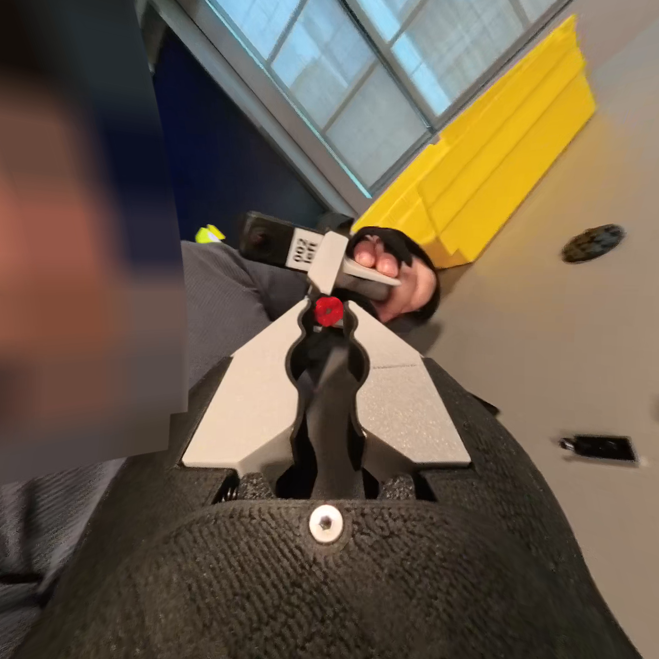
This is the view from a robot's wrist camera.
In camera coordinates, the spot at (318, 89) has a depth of 238cm.
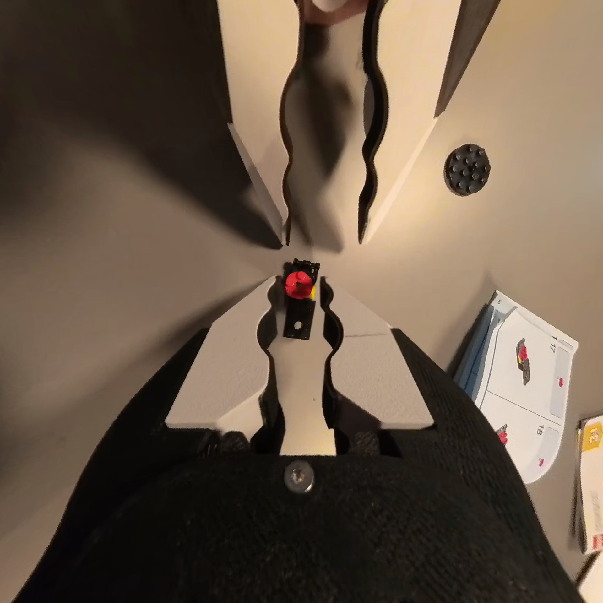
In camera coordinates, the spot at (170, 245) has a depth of 14cm.
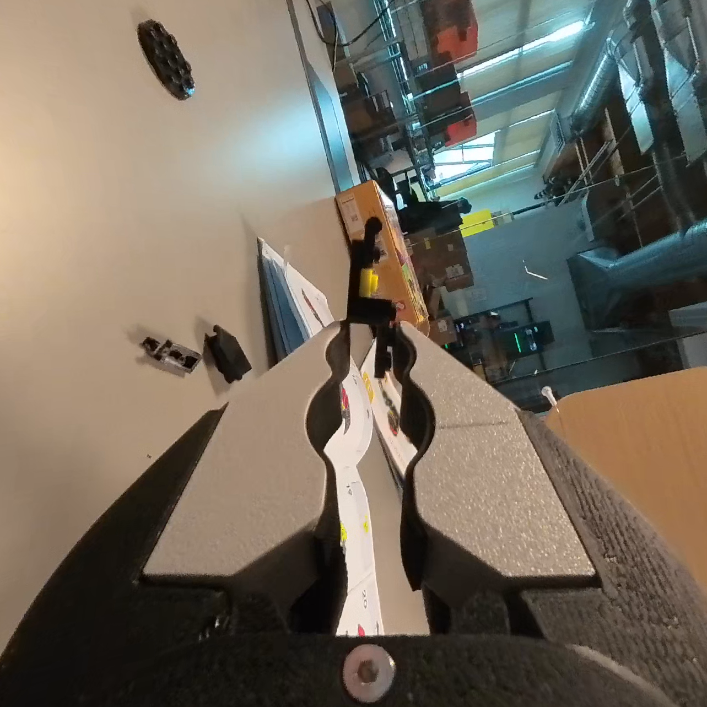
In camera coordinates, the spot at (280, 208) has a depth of 31cm.
